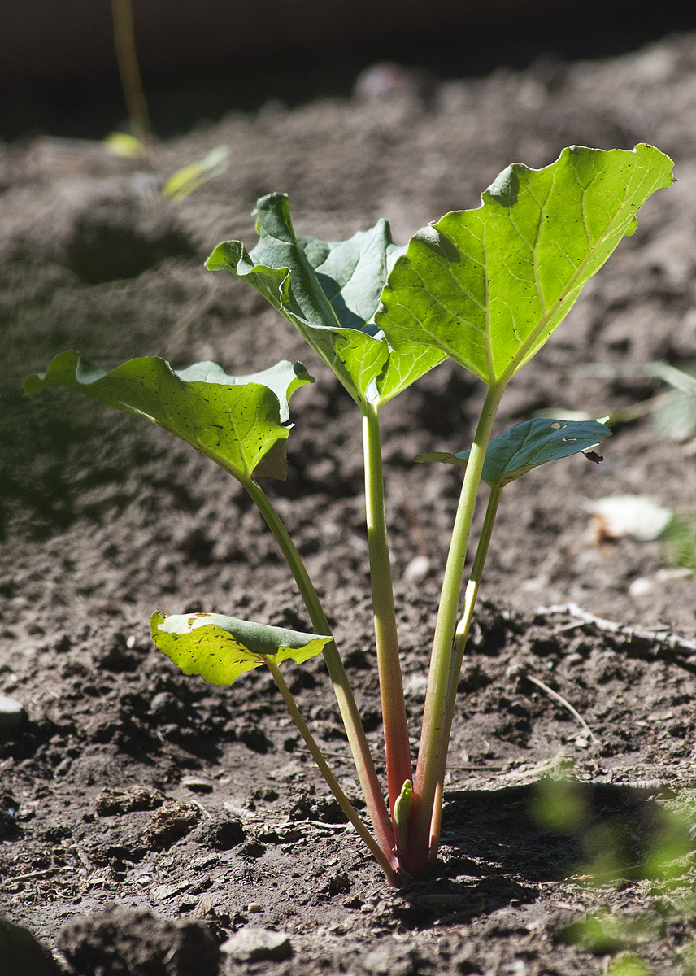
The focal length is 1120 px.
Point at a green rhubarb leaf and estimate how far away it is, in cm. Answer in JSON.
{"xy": [516, 257], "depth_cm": 55.1}
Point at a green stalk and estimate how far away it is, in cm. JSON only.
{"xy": [445, 646], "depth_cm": 56.4}
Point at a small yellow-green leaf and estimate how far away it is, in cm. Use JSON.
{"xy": [228, 643], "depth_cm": 54.9}
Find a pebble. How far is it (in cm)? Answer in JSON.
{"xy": [258, 945], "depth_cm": 52.2}
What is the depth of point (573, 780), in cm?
64.9
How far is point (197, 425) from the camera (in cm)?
57.6
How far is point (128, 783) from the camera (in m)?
0.69
